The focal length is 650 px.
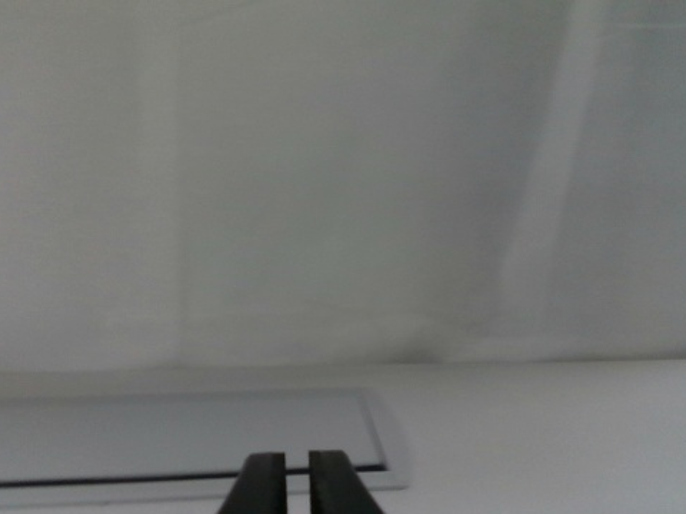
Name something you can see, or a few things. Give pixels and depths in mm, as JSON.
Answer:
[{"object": "panel", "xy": [152, 440], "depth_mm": 463}]

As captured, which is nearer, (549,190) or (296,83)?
(296,83)

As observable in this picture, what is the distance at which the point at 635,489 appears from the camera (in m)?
0.46

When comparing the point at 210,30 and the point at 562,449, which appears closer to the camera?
the point at 210,30

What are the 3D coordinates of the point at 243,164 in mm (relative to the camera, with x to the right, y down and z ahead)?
(-76, -70, 489)

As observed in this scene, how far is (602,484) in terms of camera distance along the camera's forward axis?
46.5 centimetres

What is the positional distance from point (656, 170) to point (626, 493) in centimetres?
27.6

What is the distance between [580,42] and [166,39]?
1.010ft

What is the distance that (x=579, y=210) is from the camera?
56.9 centimetres

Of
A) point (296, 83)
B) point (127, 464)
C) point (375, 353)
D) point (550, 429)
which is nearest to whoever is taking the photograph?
point (127, 464)

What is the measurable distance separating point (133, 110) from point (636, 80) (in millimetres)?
391

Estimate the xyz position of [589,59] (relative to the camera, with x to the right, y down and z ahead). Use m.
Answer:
(0.189, -0.152, 0.510)

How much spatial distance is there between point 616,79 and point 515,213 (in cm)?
12.9

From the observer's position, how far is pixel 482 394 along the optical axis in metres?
0.56

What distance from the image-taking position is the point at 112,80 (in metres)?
0.45

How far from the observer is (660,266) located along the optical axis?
61.7 centimetres

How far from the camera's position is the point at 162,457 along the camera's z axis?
448 millimetres

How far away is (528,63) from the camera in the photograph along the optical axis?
0.50 metres
